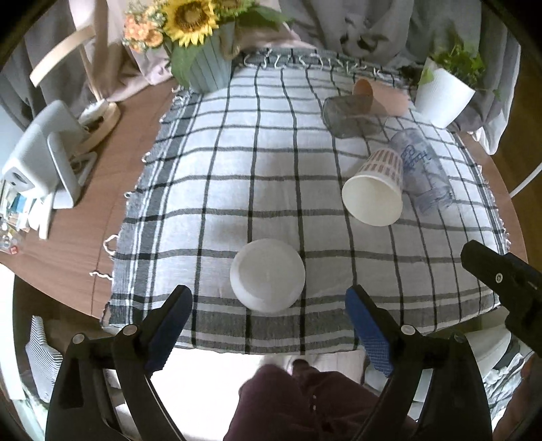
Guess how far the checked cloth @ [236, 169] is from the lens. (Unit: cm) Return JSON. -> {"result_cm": 27.8}
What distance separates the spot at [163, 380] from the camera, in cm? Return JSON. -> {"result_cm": 76.2}
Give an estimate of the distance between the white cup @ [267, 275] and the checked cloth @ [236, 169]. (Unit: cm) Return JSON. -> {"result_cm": 17.3}
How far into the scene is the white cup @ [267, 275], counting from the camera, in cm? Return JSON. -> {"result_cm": 16.0}
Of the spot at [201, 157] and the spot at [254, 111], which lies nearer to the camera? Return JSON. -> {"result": "spot at [201, 157]"}
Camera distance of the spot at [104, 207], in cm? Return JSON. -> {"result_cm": 27.0}
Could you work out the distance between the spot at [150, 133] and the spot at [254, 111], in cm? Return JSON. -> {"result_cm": 21.1}
